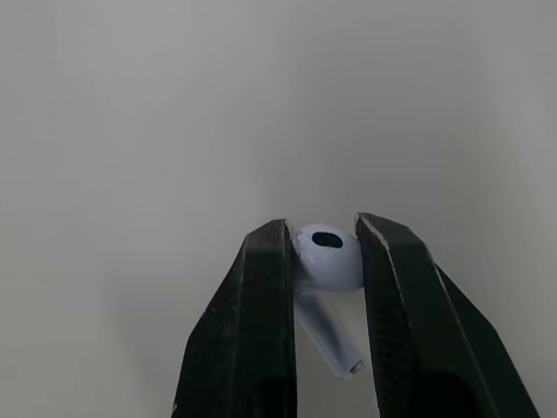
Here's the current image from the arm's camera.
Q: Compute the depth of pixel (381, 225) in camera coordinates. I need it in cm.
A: 9.0
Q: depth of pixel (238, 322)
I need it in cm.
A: 6.8
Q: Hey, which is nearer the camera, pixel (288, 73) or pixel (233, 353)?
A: pixel (233, 353)
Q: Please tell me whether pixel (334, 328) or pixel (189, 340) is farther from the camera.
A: pixel (334, 328)
